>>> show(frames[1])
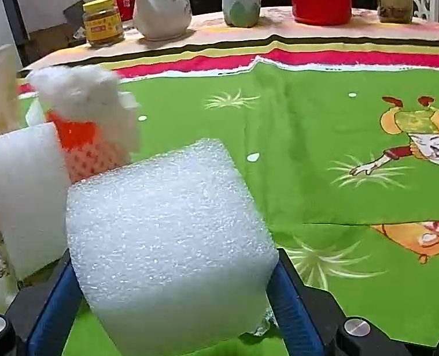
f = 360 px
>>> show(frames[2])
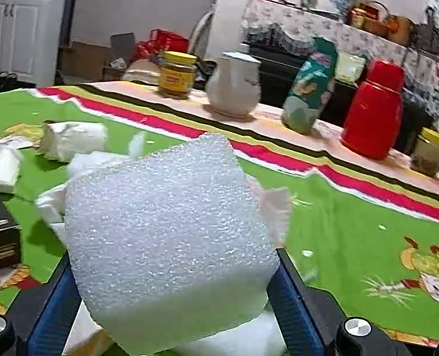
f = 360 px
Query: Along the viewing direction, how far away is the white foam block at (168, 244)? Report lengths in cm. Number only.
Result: 10.1
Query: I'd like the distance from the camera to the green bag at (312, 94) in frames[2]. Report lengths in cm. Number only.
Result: 81.3
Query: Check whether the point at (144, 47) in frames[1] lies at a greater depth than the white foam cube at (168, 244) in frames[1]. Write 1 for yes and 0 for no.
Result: 1
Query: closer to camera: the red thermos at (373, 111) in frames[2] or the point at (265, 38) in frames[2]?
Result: red thermos at (373, 111) in frames[2]
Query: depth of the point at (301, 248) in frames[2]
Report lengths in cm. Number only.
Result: 39.3
